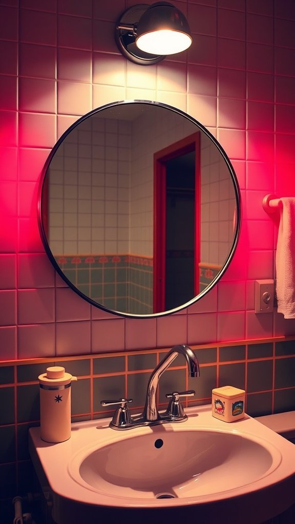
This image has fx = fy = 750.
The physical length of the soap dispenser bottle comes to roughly 16 cm.
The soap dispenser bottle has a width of 7 cm.
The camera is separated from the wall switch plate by 187 cm.
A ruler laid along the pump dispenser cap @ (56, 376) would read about 8 cm.
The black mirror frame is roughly 51 cm across.
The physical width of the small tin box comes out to 8 cm.
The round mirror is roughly 50 cm across.
